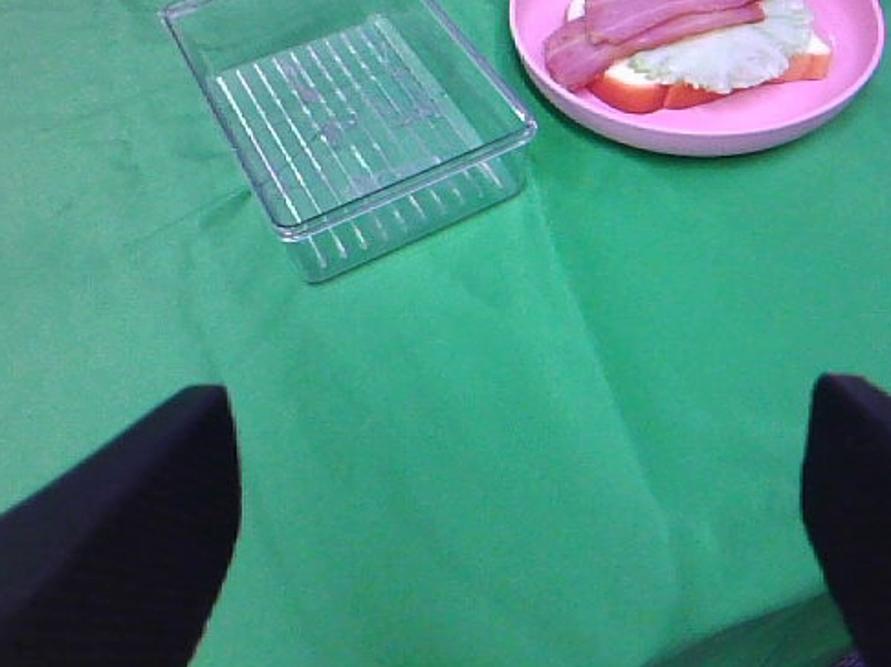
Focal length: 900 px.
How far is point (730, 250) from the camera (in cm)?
44.6
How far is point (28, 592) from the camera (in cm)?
7.2
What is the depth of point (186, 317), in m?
0.425
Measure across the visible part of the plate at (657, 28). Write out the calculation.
Real size ≈ 20.9 cm
Endpoints: (510, 28), (884, 28)
Size in pixels = 884 - 510 = 374 px
